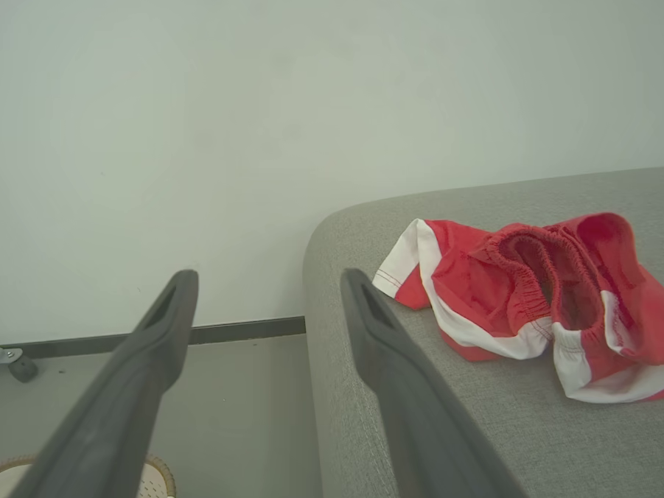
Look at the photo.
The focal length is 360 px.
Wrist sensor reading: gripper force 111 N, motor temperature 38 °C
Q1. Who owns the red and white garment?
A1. Can't tell from the photo

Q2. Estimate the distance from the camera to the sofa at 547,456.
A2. 229 mm

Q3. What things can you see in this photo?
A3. Clothing, grey upholstered furniture, wall, floor, caster wheel, gripper fingers, part of a round object

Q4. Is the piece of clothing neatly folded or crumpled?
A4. It is lying crumpled, not neatly folded.

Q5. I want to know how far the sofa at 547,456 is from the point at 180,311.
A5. 250 mm

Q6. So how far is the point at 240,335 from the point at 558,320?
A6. 662 mm

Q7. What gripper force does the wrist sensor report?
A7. 111 N

